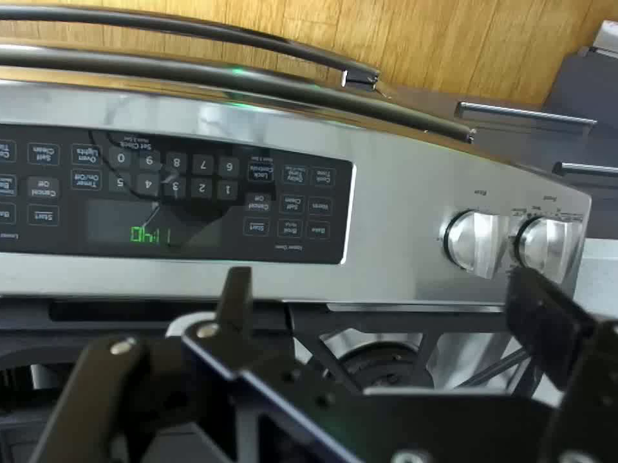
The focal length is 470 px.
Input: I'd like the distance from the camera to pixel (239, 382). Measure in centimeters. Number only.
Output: 9.3
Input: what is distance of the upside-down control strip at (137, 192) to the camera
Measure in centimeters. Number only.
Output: 33.2
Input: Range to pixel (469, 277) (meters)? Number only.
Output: 0.411
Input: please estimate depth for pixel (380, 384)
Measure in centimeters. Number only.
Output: 47.0
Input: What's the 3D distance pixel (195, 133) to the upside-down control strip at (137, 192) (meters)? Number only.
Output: 0.059
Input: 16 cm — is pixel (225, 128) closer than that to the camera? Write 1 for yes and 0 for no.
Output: 0
